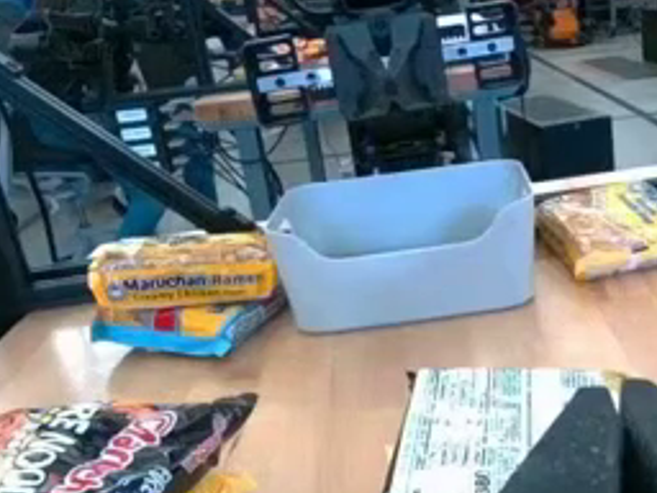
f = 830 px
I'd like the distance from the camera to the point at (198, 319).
That's 624 mm.
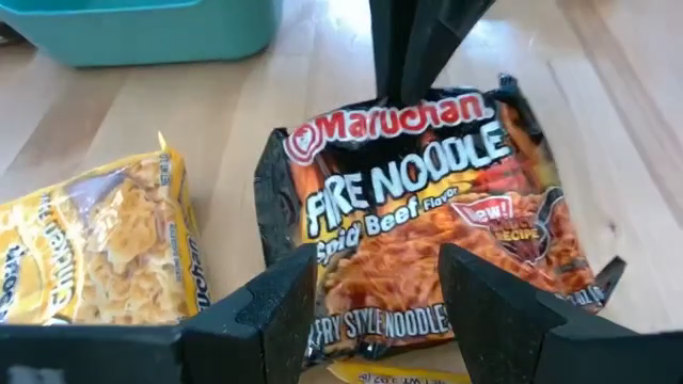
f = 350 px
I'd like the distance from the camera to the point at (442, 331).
That's 125 mm.
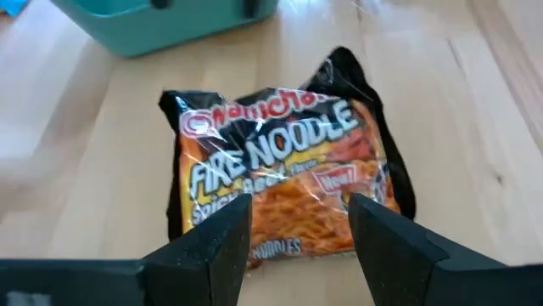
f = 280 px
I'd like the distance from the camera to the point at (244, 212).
That's 89 mm.
